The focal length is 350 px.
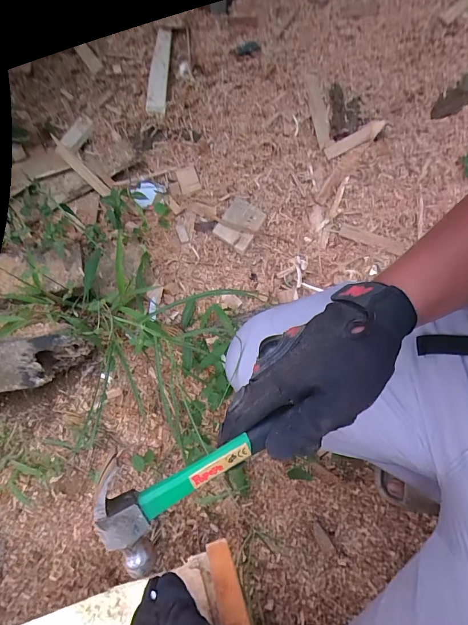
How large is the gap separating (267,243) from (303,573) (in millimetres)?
650

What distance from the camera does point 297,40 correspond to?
3.262ft

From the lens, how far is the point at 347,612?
571mm

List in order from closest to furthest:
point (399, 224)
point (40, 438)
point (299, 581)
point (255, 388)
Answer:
point (255, 388) → point (299, 581) → point (40, 438) → point (399, 224)

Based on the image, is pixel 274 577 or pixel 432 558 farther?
pixel 274 577

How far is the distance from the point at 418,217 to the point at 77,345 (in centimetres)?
80.5

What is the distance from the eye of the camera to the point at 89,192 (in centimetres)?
85.3

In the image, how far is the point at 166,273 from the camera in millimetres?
838

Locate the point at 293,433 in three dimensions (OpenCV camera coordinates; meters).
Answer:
(0.044, 0.091, 0.266)

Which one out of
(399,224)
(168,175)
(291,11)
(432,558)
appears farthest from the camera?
(291,11)

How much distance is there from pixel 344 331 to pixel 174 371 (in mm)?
546

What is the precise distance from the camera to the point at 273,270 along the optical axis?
822mm

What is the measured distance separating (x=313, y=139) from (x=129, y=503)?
875 millimetres

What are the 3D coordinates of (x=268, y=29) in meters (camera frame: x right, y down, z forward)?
(0.101, -0.825, 1.031)

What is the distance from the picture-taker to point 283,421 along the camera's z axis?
0.270 m

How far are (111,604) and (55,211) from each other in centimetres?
72.3

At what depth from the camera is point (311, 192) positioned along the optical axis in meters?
0.840

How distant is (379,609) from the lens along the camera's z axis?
32.4 centimetres

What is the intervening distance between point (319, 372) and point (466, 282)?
0.544ft

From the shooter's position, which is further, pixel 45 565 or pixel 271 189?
pixel 271 189

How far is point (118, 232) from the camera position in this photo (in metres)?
0.807

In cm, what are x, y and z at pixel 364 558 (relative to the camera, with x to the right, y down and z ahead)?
(22.6, 42.6, 61.3)

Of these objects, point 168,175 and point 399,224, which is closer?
point 399,224
